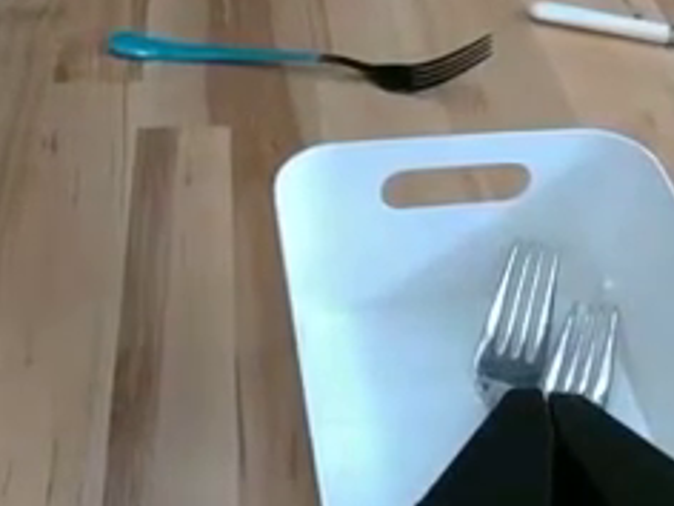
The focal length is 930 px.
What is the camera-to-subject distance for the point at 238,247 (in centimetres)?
40.8

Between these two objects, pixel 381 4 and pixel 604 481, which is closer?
pixel 604 481

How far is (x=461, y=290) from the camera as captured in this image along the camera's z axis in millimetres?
372

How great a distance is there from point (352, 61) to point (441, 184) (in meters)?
0.17

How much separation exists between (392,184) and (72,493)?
153 mm

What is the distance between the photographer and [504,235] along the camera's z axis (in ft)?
1.18

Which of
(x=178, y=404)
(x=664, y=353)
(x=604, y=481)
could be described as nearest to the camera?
(x=604, y=481)

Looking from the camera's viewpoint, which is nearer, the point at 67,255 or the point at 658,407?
the point at 658,407

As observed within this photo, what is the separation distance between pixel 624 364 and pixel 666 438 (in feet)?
0.12

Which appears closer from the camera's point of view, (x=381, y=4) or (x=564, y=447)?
(x=564, y=447)

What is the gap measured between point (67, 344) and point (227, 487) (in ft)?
0.30

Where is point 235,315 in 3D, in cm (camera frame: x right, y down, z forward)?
(-3.8, 2.5, 38.0)

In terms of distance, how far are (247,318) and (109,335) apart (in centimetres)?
5.2

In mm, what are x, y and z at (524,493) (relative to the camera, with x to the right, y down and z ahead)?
(16, 20, 75)

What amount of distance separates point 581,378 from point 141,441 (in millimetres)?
160

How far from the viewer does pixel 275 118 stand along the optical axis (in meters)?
0.48

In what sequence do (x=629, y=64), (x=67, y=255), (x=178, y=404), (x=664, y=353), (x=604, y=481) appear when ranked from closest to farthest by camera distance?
(x=604, y=481)
(x=664, y=353)
(x=178, y=404)
(x=67, y=255)
(x=629, y=64)

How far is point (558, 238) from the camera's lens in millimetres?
360

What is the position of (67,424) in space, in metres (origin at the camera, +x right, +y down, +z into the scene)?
(-0.093, 0.061, 0.342)

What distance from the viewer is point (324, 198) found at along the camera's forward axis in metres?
0.33

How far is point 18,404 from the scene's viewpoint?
34.8cm

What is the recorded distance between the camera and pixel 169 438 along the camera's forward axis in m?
0.34

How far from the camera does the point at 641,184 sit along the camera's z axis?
331 millimetres
